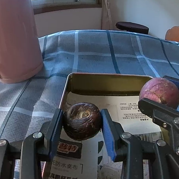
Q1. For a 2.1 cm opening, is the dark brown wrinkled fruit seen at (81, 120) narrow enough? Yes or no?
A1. no

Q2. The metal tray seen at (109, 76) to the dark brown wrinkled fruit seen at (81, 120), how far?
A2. about 0.114 m

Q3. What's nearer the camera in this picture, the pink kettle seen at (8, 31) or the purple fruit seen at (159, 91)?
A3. the purple fruit

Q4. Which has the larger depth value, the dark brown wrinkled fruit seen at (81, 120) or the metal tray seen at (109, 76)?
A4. the metal tray

